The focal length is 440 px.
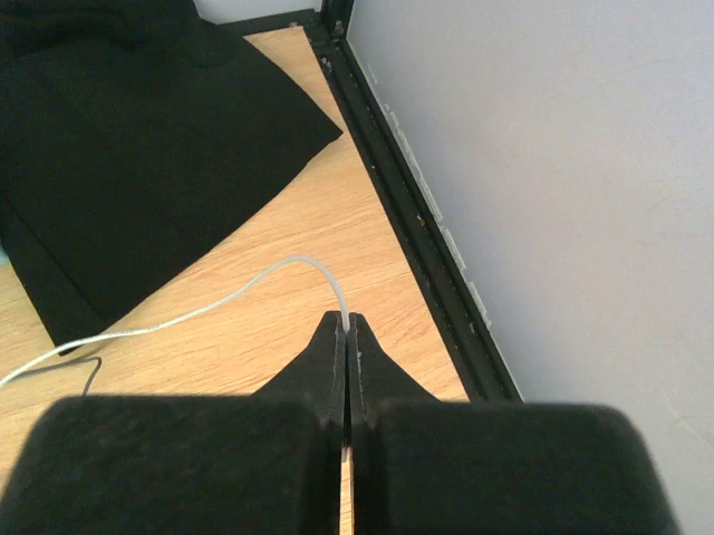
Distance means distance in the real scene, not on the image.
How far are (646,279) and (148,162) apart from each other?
0.406 meters

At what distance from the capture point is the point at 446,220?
1.634ft

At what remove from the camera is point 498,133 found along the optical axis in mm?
374

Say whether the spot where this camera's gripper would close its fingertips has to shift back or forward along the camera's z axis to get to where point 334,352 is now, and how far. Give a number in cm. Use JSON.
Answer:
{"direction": "back", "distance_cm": 4.5}

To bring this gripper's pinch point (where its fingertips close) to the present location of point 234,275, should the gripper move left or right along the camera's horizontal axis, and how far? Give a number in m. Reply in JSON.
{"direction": "left", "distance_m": 0.110}

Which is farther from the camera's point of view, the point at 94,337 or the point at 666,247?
the point at 94,337

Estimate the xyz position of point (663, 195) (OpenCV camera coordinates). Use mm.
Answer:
(182, -45, 259)

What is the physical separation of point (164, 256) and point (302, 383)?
34.9 centimetres

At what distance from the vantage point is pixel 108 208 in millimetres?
378

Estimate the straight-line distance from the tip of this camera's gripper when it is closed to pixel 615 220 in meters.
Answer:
0.238

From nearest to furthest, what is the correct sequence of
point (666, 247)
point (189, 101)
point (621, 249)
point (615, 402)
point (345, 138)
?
1. point (666, 247)
2. point (621, 249)
3. point (615, 402)
4. point (189, 101)
5. point (345, 138)

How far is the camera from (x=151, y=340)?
1.241 ft

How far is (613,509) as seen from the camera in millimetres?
28

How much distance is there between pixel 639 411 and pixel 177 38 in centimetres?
52.3

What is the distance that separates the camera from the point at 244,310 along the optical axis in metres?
0.400

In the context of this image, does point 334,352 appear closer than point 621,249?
Yes

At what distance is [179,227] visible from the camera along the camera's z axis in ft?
1.309

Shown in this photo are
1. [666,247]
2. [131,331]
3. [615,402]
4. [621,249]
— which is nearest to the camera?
[666,247]

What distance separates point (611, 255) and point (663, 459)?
16.1 cm

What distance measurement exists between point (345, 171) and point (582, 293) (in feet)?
0.837

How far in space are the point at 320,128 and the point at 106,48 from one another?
20.3 cm

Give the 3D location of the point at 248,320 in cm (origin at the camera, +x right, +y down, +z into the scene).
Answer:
(-10.1, 4.6, 39.8)

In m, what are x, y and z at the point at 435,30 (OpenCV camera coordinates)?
(0.070, -0.221, 0.401)

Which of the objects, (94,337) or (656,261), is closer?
(656,261)

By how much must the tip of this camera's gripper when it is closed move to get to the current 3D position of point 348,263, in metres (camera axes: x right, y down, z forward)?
(-0.005, -0.024, 0.283)

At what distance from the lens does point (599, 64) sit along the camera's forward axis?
0.268 metres

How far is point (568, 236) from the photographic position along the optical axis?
34.0 centimetres
